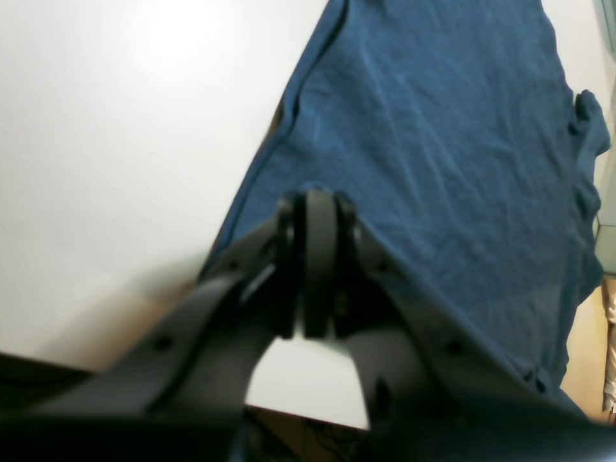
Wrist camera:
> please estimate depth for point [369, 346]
Point [369, 346] lies at roughly 86mm from the camera.
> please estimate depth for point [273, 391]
Point [273, 391] lies at roughly 173mm from the camera.
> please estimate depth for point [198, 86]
Point [198, 86] lies at roughly 143mm from the camera.
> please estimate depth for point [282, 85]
Point [282, 85] lies at roughly 168mm from the camera.
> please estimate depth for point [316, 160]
Point [316, 160] lies at roughly 186mm from the camera.
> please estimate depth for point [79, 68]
Point [79, 68] lies at roughly 118mm from the camera.
